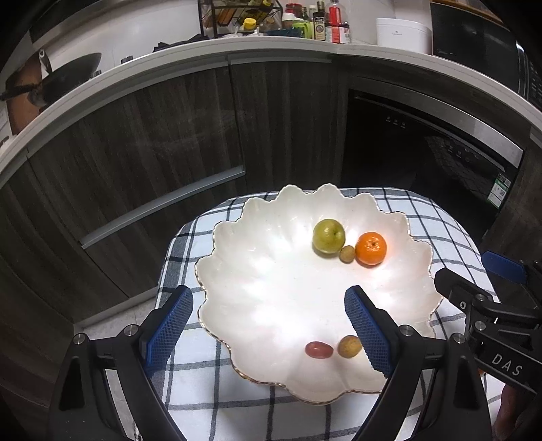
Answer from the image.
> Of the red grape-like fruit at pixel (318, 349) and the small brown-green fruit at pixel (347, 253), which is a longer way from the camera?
The small brown-green fruit
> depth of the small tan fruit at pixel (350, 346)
178 mm
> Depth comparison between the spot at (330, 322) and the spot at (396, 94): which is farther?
The spot at (396, 94)
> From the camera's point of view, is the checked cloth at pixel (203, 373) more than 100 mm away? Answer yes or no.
Yes
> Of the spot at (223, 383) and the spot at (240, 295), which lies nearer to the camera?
The spot at (223, 383)
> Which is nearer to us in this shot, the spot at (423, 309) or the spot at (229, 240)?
The spot at (423, 309)
